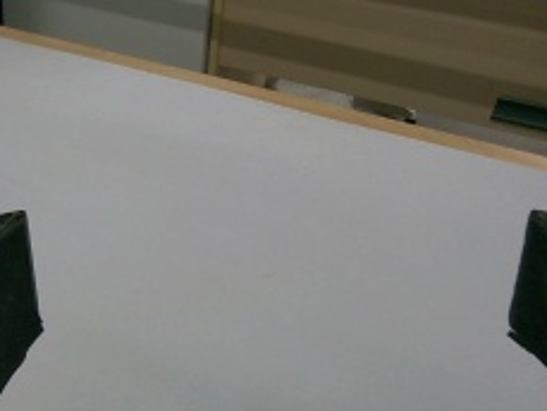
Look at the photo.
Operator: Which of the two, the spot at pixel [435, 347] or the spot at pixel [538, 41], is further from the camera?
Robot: the spot at pixel [538, 41]
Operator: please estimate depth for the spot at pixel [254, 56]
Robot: around 1524 millimeters
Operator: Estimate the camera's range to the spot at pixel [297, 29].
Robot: around 1451 millimeters
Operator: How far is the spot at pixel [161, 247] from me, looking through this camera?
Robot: around 244 millimeters
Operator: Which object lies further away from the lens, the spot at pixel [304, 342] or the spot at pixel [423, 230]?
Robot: the spot at pixel [423, 230]
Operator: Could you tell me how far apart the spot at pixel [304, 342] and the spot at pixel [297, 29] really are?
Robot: around 1359 millimeters
